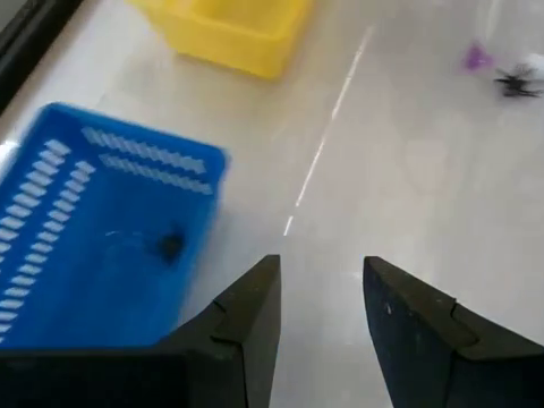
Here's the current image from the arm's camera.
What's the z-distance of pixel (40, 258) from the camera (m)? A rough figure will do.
0.23 m.

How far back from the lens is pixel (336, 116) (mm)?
268 mm.

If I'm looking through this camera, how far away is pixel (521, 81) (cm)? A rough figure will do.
27 cm.

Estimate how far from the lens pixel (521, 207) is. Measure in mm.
236 mm.

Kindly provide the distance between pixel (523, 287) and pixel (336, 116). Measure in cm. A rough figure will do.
17 cm.

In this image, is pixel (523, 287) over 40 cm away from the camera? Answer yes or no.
No.

